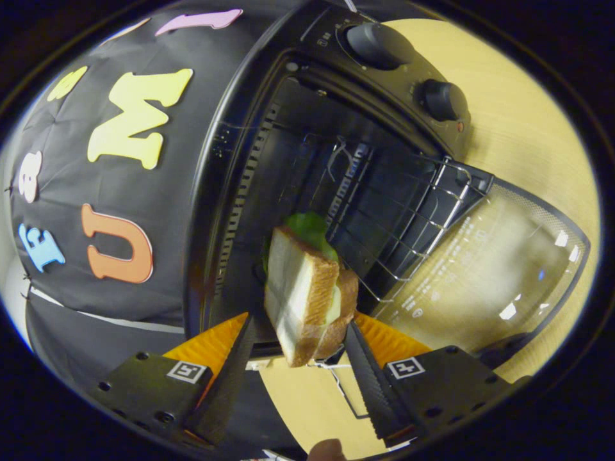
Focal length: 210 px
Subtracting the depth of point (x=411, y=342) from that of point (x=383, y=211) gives 95 millimetres.
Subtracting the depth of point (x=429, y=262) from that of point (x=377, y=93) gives -84 millimetres.
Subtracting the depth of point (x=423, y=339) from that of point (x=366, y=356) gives -60 millimetres.
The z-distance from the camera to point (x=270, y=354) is 178 millimetres.
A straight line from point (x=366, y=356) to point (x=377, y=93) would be 153 millimetres long.
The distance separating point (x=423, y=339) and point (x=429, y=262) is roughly 84 millimetres.
